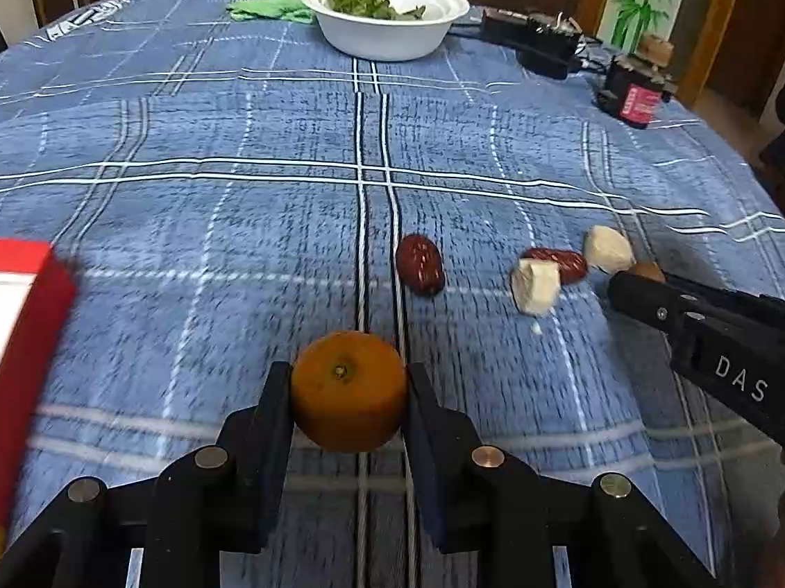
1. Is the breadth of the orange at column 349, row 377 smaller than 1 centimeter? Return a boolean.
False
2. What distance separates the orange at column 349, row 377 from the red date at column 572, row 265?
I get 13.0 centimeters.
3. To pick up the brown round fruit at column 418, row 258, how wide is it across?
About 1.9 centimeters, judging by the image.
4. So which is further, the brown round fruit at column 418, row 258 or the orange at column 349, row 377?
The brown round fruit, by depth.
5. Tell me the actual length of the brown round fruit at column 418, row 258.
Looks like 2.7 centimeters.
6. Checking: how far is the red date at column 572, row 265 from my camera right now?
Somewhere near 17.3 centimeters.
